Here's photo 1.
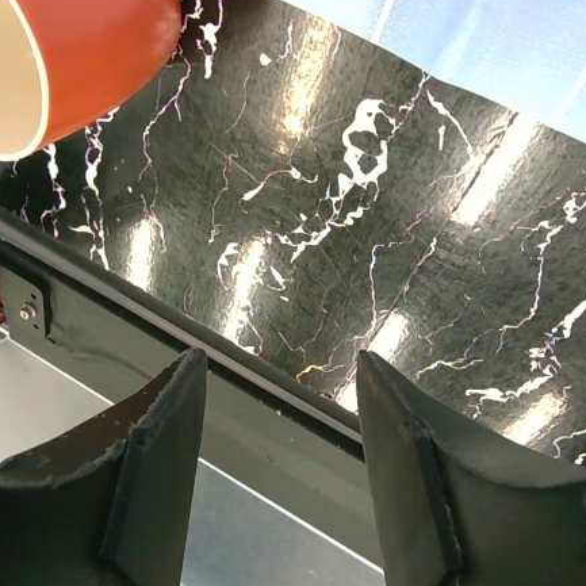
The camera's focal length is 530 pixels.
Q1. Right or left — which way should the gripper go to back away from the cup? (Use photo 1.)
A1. Right

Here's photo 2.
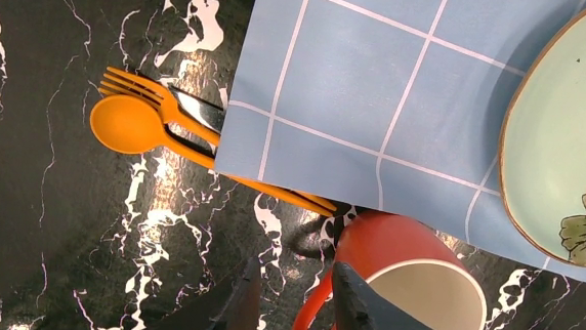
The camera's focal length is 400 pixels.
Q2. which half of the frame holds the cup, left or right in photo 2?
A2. Right

